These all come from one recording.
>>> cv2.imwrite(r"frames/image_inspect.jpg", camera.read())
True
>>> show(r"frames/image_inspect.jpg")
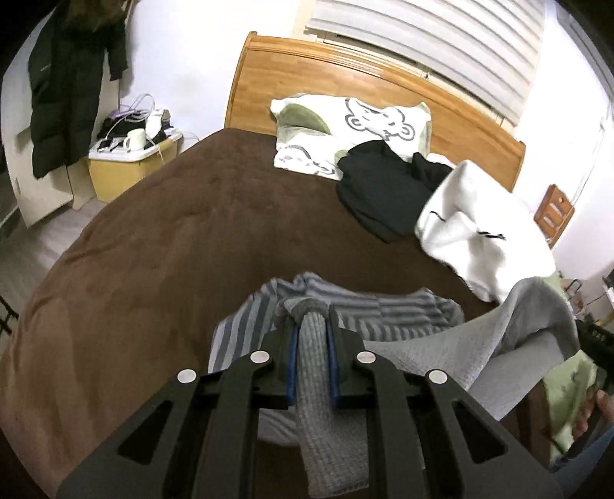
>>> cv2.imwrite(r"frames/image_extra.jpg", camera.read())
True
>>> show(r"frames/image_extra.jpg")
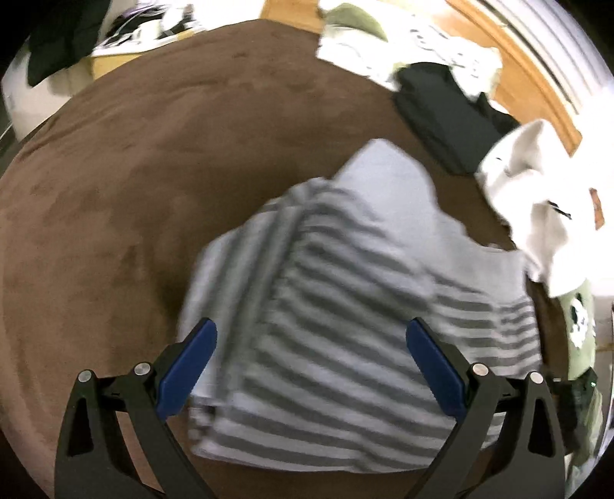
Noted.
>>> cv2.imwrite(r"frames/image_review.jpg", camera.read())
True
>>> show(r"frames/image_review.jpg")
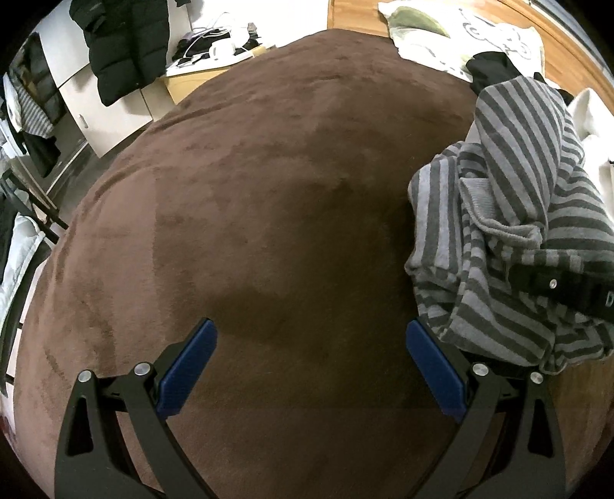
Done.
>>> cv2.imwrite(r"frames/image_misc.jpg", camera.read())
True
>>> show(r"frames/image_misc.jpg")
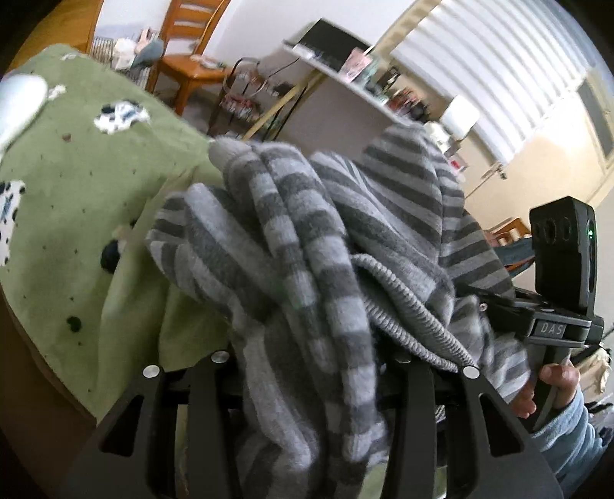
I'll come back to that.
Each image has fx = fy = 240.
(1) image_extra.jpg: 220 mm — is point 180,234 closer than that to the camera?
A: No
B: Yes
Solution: B
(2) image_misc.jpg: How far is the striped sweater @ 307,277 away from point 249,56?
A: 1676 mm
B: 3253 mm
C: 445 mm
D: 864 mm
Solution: A
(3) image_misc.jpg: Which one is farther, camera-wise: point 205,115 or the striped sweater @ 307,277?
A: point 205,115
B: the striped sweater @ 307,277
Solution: A
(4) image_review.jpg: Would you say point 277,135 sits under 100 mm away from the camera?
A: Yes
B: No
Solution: B
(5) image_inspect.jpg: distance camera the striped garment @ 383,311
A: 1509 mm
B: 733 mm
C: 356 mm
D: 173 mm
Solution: C
